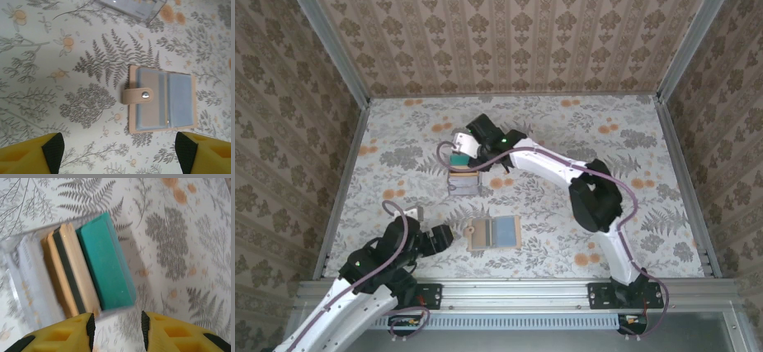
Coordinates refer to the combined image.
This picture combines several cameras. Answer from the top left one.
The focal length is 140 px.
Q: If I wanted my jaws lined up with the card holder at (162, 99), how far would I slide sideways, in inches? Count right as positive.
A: 3.0
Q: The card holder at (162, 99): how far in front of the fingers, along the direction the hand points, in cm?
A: 13.6
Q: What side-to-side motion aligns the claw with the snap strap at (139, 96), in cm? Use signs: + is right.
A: 2.9
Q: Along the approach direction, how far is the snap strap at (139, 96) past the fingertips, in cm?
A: 10.0
